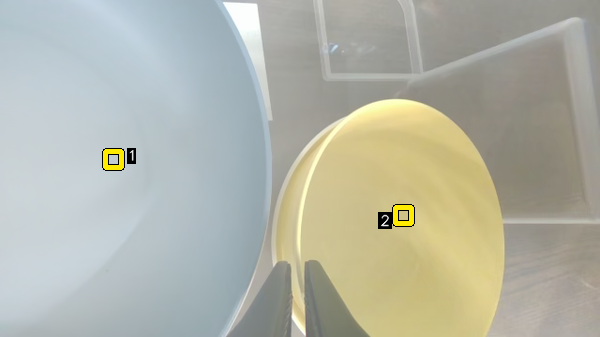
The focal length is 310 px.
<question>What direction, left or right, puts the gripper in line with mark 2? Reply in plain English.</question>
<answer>It's right for mark 2.</answer>
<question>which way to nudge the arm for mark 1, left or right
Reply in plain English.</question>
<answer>Left, as far as I can tell.</answer>
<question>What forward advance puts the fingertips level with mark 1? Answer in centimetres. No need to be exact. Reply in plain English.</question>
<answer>5 centimeters ahead.</answer>
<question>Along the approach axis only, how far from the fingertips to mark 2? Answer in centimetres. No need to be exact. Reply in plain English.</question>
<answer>6 centimeters forward.</answer>
